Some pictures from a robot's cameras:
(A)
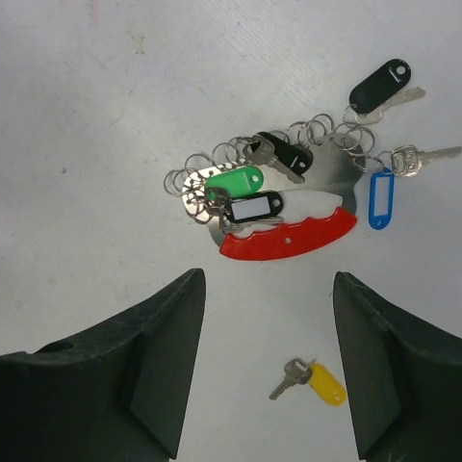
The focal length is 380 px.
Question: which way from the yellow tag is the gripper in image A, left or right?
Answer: left

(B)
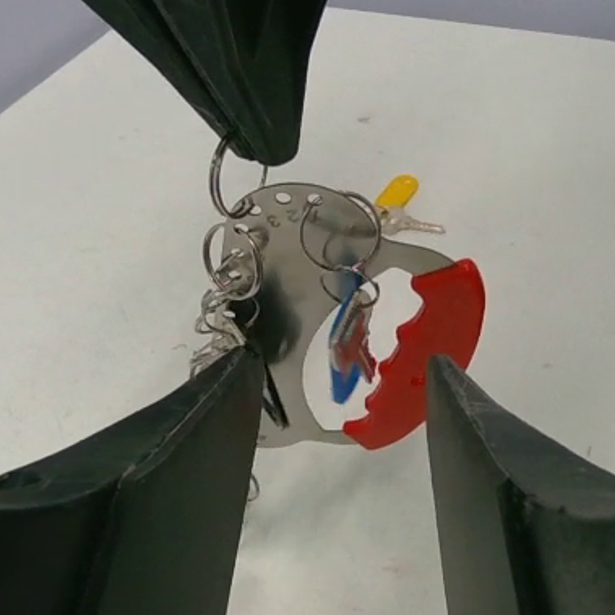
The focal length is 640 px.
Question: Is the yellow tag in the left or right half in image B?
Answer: right

